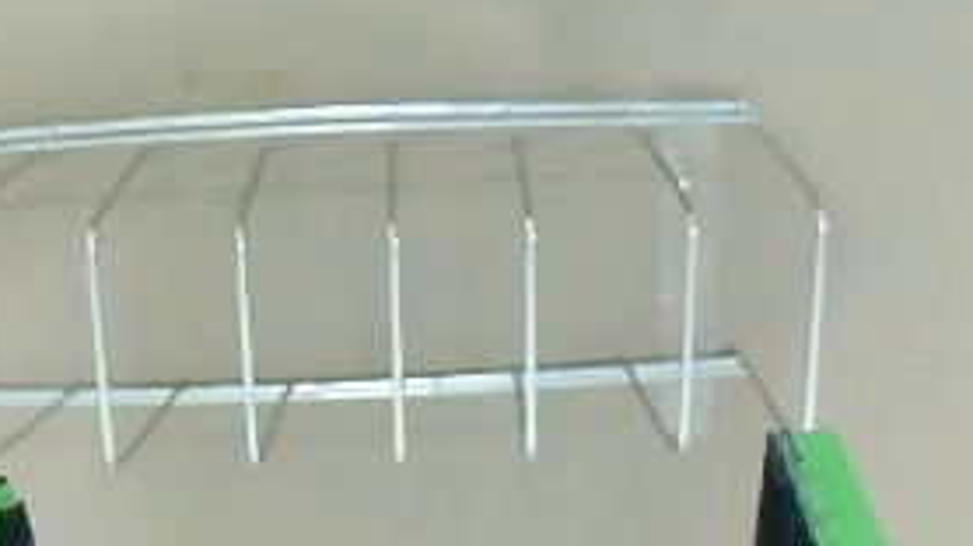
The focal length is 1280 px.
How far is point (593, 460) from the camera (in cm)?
42.4
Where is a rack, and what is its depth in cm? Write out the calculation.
Location: (253, 271)
Edges: (264, 114), (272, 446)
Apparent size = √((272 − 264)² + (446 − 114)²) = 332 px
Real size ≈ 11.3 cm
Depth = focal length × real size / apparent size = 1280 × 11.3 / 332 = 43.6 cm
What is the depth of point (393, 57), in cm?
39.6
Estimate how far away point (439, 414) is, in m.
0.42
